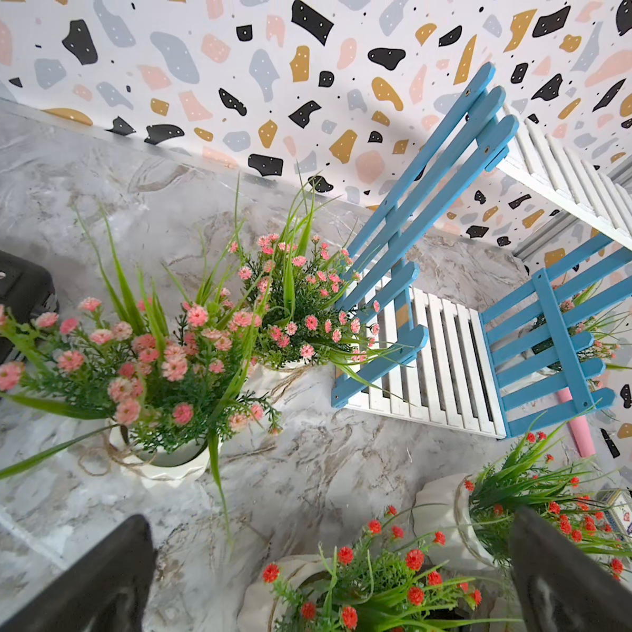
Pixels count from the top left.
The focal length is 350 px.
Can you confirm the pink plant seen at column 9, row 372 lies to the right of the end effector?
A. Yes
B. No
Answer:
B.
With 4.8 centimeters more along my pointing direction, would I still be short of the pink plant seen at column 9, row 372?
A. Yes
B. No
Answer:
A.
